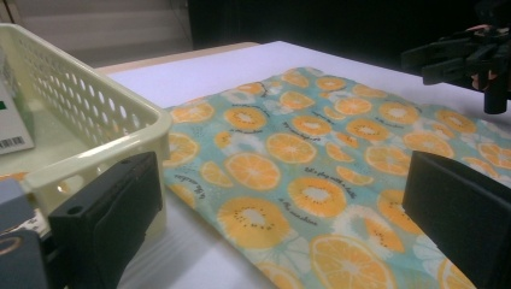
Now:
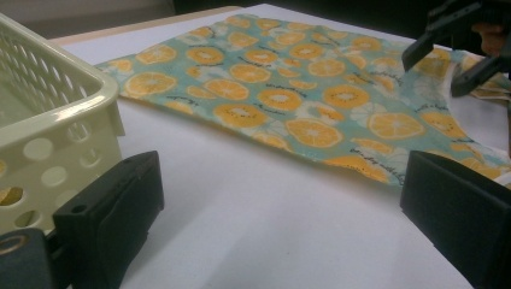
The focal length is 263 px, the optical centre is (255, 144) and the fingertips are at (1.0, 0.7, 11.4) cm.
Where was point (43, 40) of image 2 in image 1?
[93, 70]
